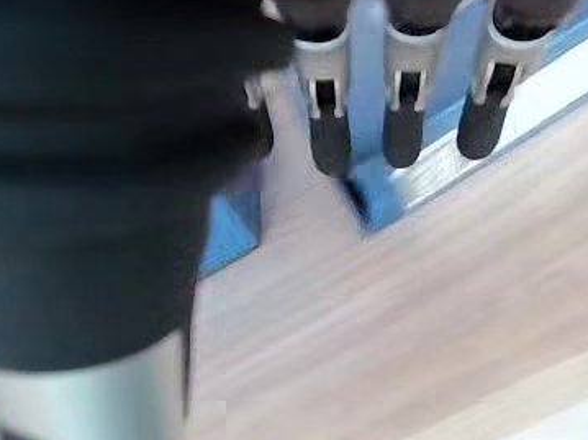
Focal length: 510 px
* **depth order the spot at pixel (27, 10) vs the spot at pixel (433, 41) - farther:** spot at pixel (433, 41)
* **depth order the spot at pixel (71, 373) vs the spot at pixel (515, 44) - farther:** spot at pixel (515, 44)
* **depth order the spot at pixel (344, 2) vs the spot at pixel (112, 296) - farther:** spot at pixel (344, 2)
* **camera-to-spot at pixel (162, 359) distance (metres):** 0.068
